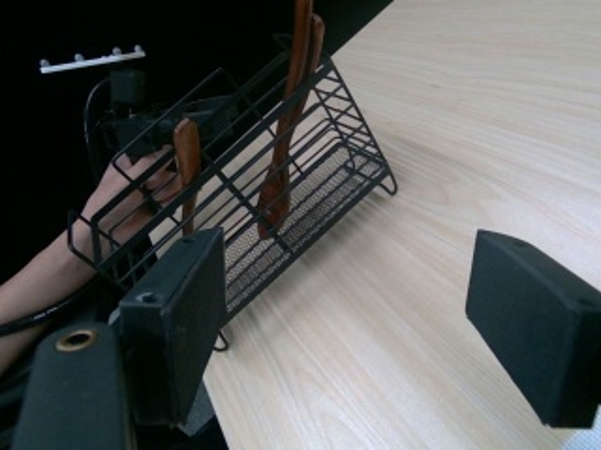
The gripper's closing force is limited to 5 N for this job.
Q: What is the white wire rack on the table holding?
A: The rack is black; it holds brown wooden utensils.
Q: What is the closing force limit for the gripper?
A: 5 N
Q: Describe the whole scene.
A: A black wire rack with a mesh base sits near the edge of a pale wood-grain table, with brown wooden utensils standing in it. Two dark gripper jaws are in the foreground, one on each side, and the table between them on the right is mostly bare. On the left, a person's arm and hand reach in behind the rack near some dark equipment, against a black background.
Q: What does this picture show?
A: A black wire rack with brown wooden utensils in it stands on a light wood-grain table, seen between dark gripper jaws.
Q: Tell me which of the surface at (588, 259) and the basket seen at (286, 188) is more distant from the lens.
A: the basket seen at (286, 188)
